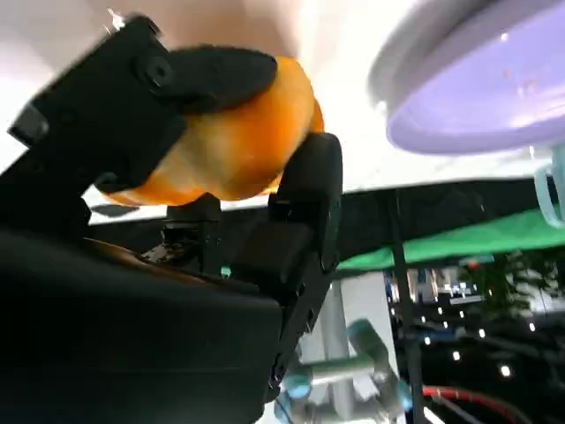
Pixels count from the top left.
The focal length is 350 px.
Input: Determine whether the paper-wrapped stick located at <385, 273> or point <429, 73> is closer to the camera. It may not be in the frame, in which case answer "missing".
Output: missing
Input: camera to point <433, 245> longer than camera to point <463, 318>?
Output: no
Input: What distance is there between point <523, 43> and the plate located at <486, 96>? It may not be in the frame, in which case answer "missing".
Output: 5.3 cm
